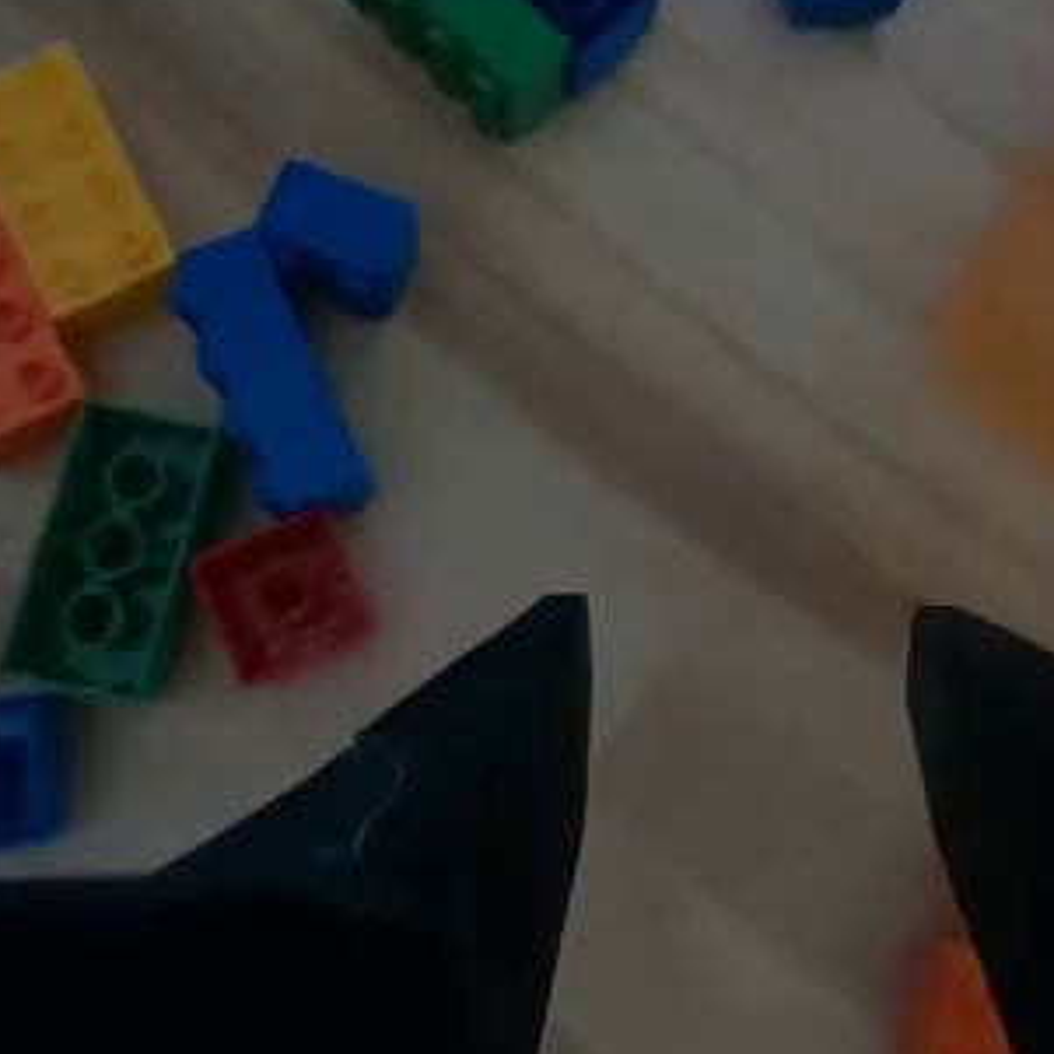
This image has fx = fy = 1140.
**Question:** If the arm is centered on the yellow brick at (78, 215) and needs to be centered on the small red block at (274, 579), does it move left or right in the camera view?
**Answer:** right

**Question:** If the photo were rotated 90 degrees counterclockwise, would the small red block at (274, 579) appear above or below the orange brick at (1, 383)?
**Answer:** above

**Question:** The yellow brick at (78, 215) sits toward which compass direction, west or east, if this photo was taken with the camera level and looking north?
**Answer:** west

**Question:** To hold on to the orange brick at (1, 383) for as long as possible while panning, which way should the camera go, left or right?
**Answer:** left

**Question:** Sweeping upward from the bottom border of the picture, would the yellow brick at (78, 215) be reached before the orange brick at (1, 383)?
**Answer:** no

